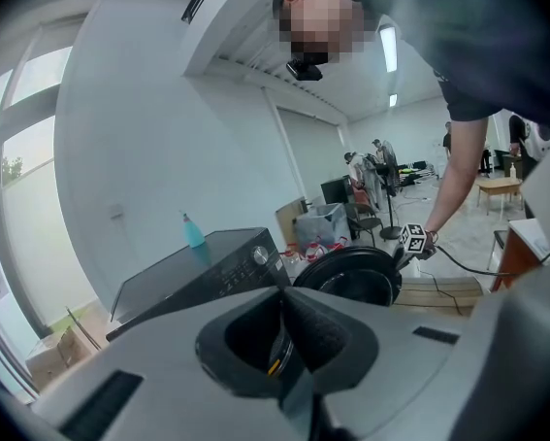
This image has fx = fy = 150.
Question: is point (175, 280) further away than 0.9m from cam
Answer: no

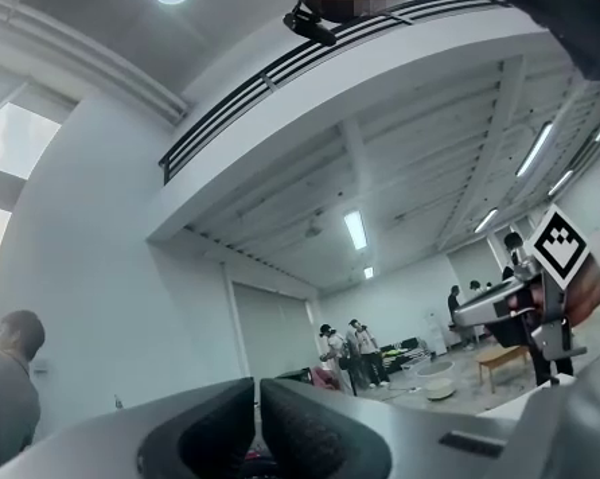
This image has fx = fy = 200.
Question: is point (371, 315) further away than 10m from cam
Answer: no

